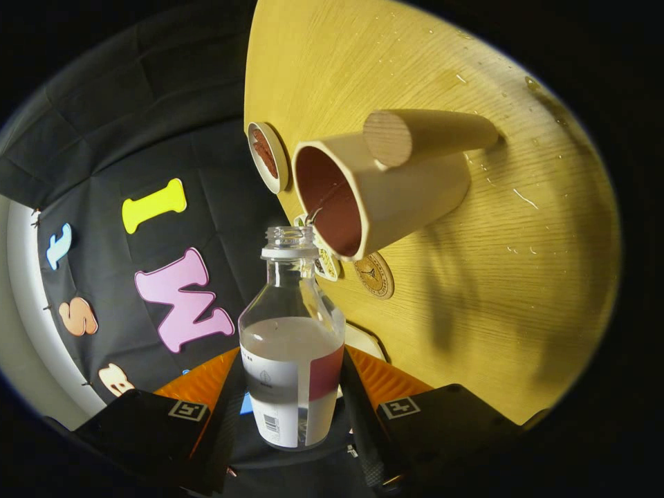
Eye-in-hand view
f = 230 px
Relative to the camera, pixel (212,355) sits at a depth of 64 cm.
Between pixel (292,314) and pixel (396,275), the object deeper in the scene is pixel (396,275).
In camera coordinates, pixel (268,133) has a depth of 42 cm.
